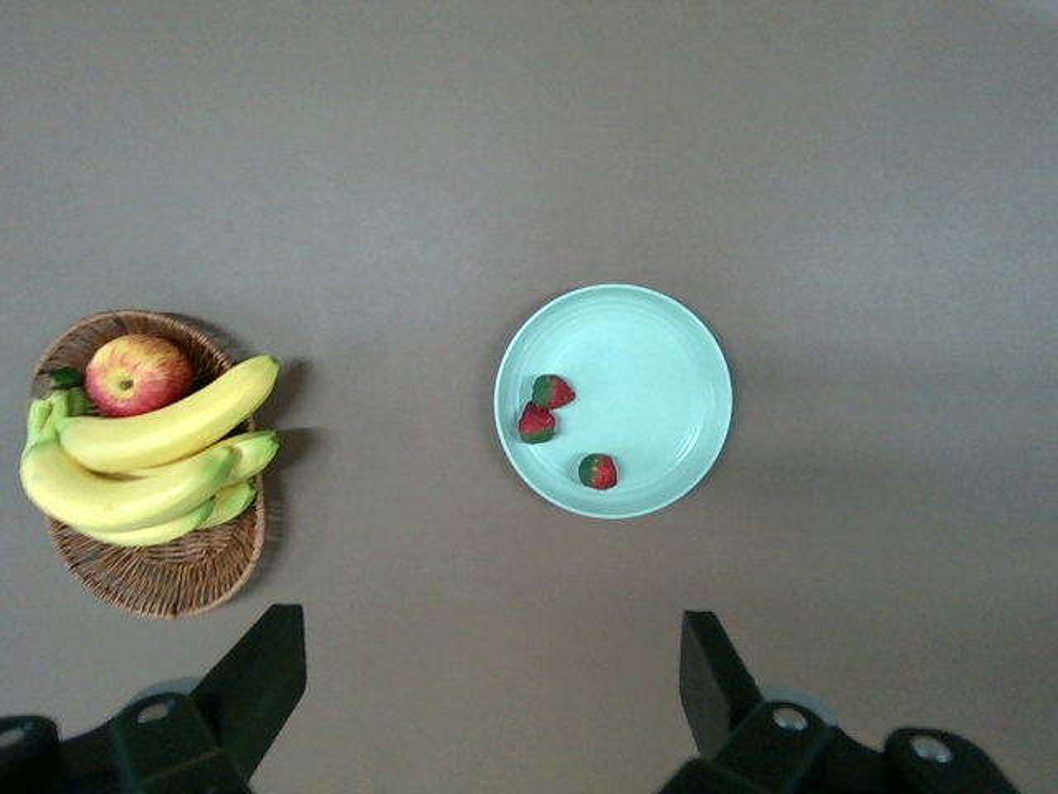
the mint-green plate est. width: 19.8 centimeters.
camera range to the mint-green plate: 55.2 centimeters.
